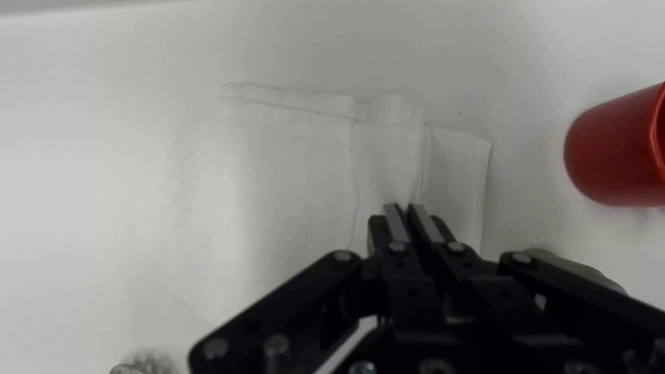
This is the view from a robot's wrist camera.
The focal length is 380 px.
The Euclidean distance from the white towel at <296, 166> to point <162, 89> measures 4.5 inches.
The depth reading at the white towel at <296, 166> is 11.0 inches.
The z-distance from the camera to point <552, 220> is 11.8 inches.
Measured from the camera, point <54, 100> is 10.9 inches away.
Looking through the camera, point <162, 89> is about 11.1 inches away.
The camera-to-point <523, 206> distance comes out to 11.8 inches.
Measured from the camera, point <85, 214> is 10.9 inches away.
